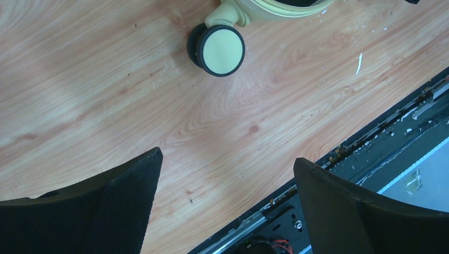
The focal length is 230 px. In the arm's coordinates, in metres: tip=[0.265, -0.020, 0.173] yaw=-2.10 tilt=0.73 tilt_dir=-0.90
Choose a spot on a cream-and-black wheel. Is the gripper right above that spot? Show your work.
Cream-and-black wheel: at (215, 44)
Where the gripper would land: (190, 118)
Offset right in the image ≈ 0.018 m
Offset up in the image ≈ 0.086 m
Image right, in the arm's axes = (cos(yaw), sin(yaw)) = (cos(-2.10), sin(-2.10)) = (-0.505, -0.863)
Image up, in the arm's axes = (-sin(yaw), cos(yaw)) = (0.863, -0.505)
Move = offset right * image right + offset up * image up = 0.018 * (-0.505, -0.863) + 0.086 * (0.863, -0.505) = (0.065, -0.059) m
Goal = tip + move = (0.265, -0.020) + (0.065, -0.059) = (0.330, -0.079) m
Length of the move = sqrt(0.065^2 + (-0.059)^2) = 0.088 m
Lined up (within 0.02 m)? 0.088 >= 0.02, so no
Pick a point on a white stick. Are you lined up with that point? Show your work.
White stick: at (360, 53)
Where the gripper would land: (190, 118)
Offset right in the image ≈ 0.275 m
Offset up in the image ≈ 0.100 m
Image right, in the arm's axes = (cos(yaw), sin(yaw)) = (cos(-2.10), sin(-2.10)) = (-0.505, -0.863)
Image up, in the arm's axes = (-sin(yaw), cos(yaw)) = (0.863, -0.505)
Move = offset right * image right + offset up * image up = 0.275 * (-0.505, -0.863) + 0.100 * (0.863, -0.505) = (-0.053, -0.288) m
Goal = tip + move = (0.265, -0.020) + (-0.053, -0.288) = (0.212, -0.308) m
Length of the move = sqrt((-0.053)^2 + (-0.288)^2) = 0.293 m
Lined up (within 0.02 m)? 0.293 >= 0.02, so no
